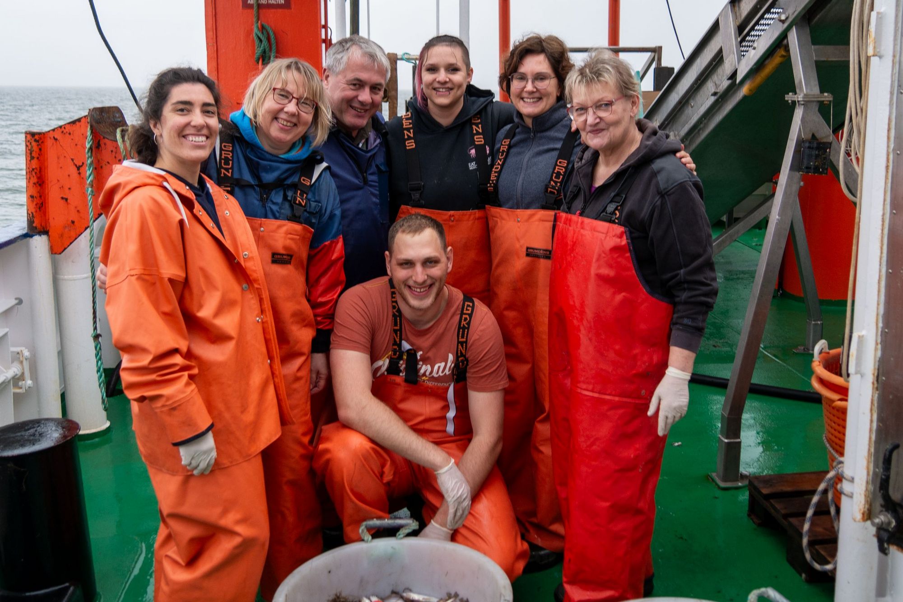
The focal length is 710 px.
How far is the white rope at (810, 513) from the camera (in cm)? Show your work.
Edges: (837, 460), (829, 572)
Real span ~ 35.9 cm
Span in pixels = sqrt((837 - 829)**2 + (572 - 460)**2) = 112 px
Distance from the camera = focal length * real span / span in pixels = 710 * 35.9 / 112 = 227.6 cm
